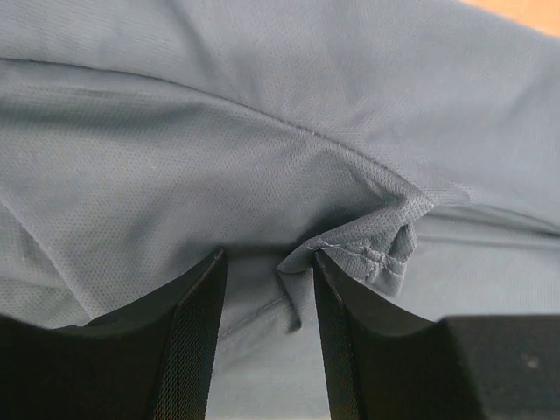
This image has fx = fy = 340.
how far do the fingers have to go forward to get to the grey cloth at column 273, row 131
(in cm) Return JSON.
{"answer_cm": 3.2}
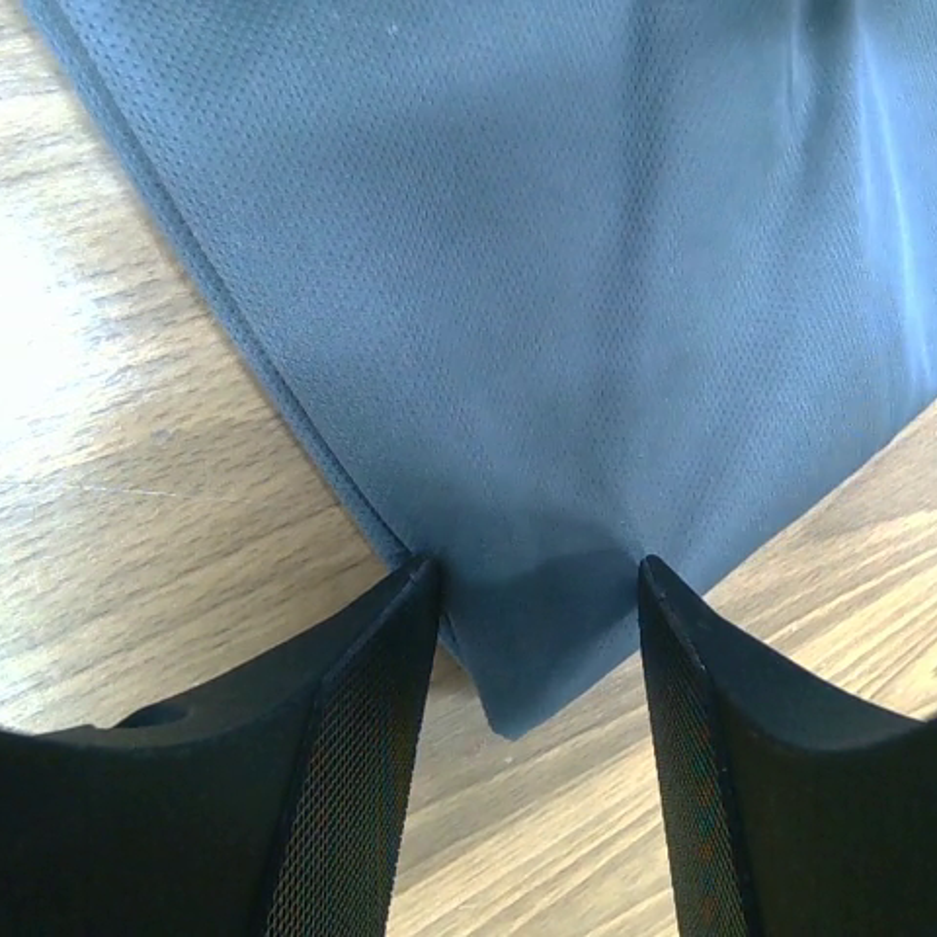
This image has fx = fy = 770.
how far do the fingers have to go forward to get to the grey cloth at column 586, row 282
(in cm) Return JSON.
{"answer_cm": 4.2}
